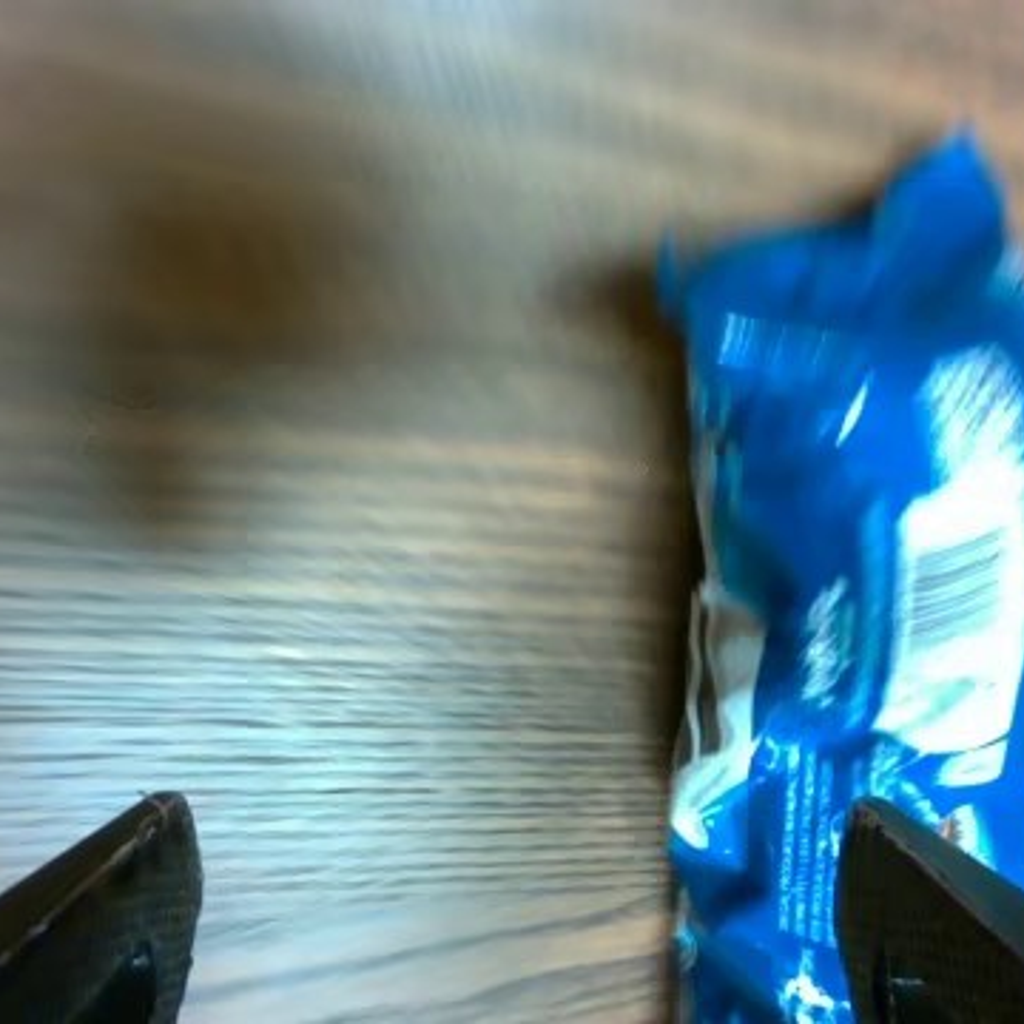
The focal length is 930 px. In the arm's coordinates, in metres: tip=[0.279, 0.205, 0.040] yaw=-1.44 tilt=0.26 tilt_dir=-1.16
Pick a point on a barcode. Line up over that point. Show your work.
Barcode: at (954, 595)
Going straight down, the gripper lands at: (433, 633)
Error right in the picture ≈ 0.062 m
Error up in the picture ≈ 0.014 m
Picture right, in the arm's axes = (cos(yaw), sin(yaw)) = (cos(-1.44), sin(-1.44)) = (0.130, -0.991)
Picture up, in the arm's axes = (-sin(yaw), cos(yaw)) = (0.991, 0.130)
Move = error right × picture right + error up × picture up = 0.062 × (0.130, -0.991) + 0.014 × (0.991, 0.130) = (0.022, -0.060) m
New position = tip + move = (0.279, 0.205) + (0.022, -0.060) = (0.301, 0.145) m
Distance to move = √(0.022² + (-0.060)²) = 0.064 m
Already lined up (within 0.02 m)? 0.064 ≥ 0.02, so no
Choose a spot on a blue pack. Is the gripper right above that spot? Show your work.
Blue pack: at (883, 450)
Going straight down, the gripper lands at: (433, 633)
Error right in the picture ≈ 0.052 m
Error up in the picture ≈ 0.034 m
Picture right, in the arm's axes = (cos(yaw), sin(yaw)) = (cos(-1.44), sin(-1.44)) = (0.130, -0.991)
Picture up, in the arm's axes = (-sin(yaw), cos(yaw)) = (0.991, 0.130)
Move = error right × picture right + error up × picture up = 0.052 × (0.130, -0.991) + 0.034 × (0.991, 0.130) = (0.040, -0.047) m
New position = tip + move = (0.279, 0.205) + (0.040, -0.047) = (0.319, 0.158) m
Distance to move = √(0.040² + (-0.047)²) = 0.062 m
Lined up (within 0.02 m)? 0.062 ≥ 0.02, so no
